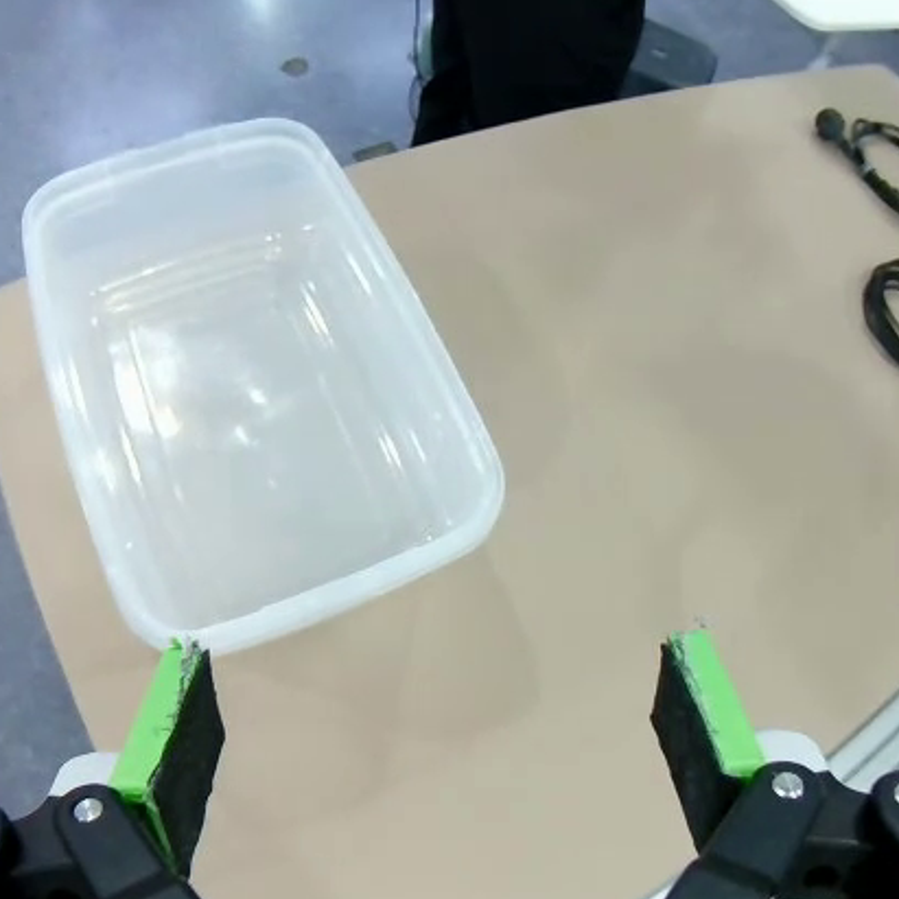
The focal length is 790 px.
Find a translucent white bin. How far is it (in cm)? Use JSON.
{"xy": [281, 453], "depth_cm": 51.6}
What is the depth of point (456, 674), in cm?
47.7
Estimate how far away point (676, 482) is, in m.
0.562
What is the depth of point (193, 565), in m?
0.475
